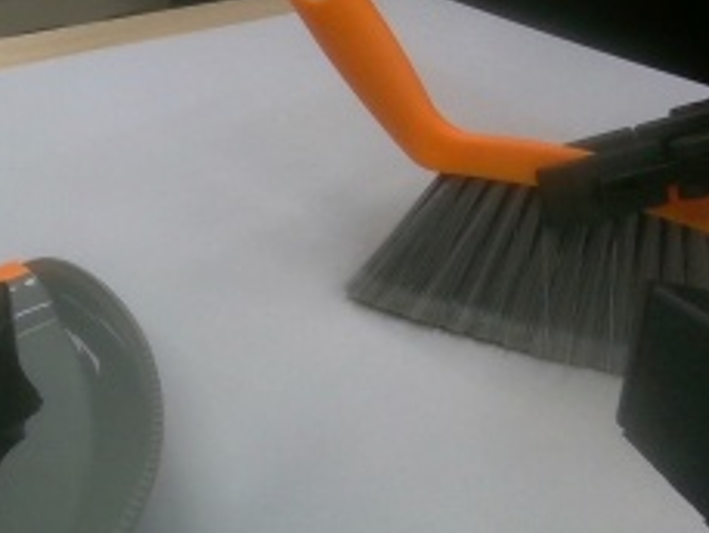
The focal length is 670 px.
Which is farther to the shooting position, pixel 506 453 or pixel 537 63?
pixel 537 63

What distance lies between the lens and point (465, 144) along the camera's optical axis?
0.852ft

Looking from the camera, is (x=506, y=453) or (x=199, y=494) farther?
(x=506, y=453)

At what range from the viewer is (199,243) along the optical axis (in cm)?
29.0

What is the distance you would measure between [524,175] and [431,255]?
0.155 feet

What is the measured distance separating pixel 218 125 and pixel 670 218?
0.770ft

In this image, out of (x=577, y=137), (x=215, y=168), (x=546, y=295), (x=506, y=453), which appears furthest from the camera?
(x=577, y=137)

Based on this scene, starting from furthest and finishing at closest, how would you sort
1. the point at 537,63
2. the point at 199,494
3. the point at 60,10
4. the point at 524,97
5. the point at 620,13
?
the point at 60,10 → the point at 620,13 → the point at 537,63 → the point at 524,97 → the point at 199,494

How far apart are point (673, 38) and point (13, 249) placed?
802 mm

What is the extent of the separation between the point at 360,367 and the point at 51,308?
11.3 cm

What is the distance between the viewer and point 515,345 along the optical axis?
0.898ft

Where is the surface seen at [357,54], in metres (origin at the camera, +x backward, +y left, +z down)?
(-0.250, 0.000, -0.078)

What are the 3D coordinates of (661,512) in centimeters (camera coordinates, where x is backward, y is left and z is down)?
(-22.5, -9.4, 7.7)

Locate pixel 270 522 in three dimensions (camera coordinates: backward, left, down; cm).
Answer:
(-19.1, 2.4, 7.3)

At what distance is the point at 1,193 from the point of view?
290 mm

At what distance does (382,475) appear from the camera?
0.698 feet

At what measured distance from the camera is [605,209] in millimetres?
247

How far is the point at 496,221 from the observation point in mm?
272

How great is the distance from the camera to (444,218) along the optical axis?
0.914 feet

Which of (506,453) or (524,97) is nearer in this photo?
(506,453)

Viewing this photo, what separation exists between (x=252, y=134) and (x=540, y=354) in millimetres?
200

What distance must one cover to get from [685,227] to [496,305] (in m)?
0.078

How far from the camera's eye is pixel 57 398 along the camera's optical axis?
0.205 m
